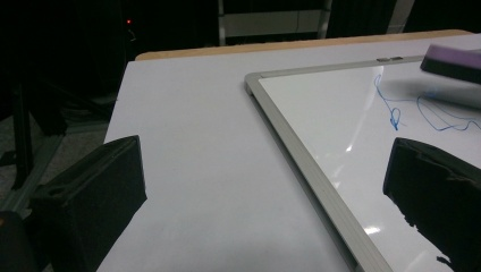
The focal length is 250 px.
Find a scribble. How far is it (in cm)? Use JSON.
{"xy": [396, 113], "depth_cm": 27.1}
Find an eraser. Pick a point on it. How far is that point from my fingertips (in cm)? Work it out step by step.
Where the fingertips would meet: at (261, 152), depth ≈ 11.4 cm
Eraser: at (454, 60), depth ≈ 25.2 cm
Forward = object depth − fingertip depth = 25.2 − 11.4 = 13.8 cm
Right of the fingertips ≈ 21.1 cm
Down from the fingertips ≈ -8.6 cm
Total distance = √(forward² + right² + down²) = √(13.8² + 21.1² + (-8.6)²) = 26.6 cm
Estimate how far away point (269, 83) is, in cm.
32.5
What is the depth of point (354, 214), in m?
0.174
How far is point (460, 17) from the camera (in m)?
1.041
